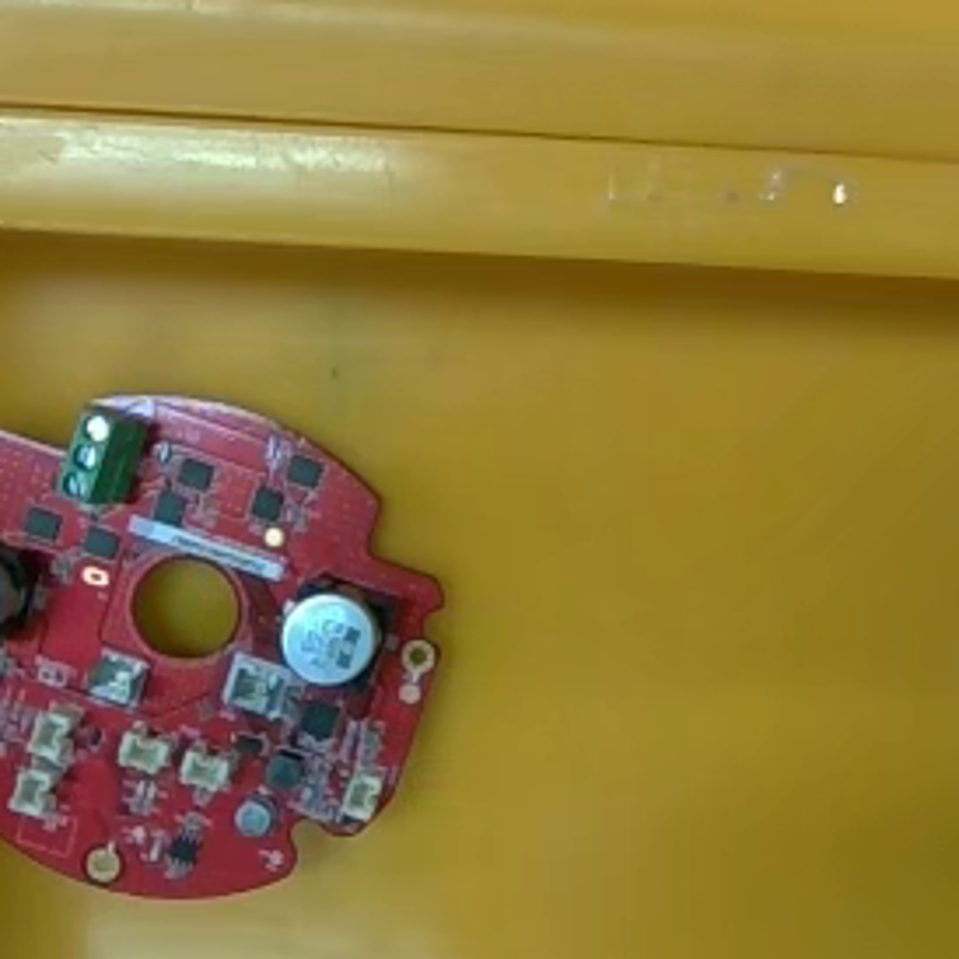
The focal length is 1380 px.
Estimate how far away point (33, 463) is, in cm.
24.3
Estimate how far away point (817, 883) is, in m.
0.276
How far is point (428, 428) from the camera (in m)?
0.248
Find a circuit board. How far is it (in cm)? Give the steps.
Position in the image: (71, 729)
Endpoints: (83, 881), (245, 415)
Size in pixels = √((245 − 83)² + (881 − 415)²) = 493 px
Actual size ≈ 9.2 cm
Distance from the camera = focal length × actual size ÷ size in pixels = 1380 × 9.2 ÷ 493 = 25.8 cm
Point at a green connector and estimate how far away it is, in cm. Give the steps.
Position in the image: (106, 456)
Endpoints: (86, 500), (121, 413)
Size in pixels = √((121 − 86)² + (500 − 413)²) = 94 px
Actual size ≈ 1.7 cm
Distance from the camera = focal length × actual size ÷ size in pixels = 1380 × 1.7 ÷ 94 = 25.0 cm
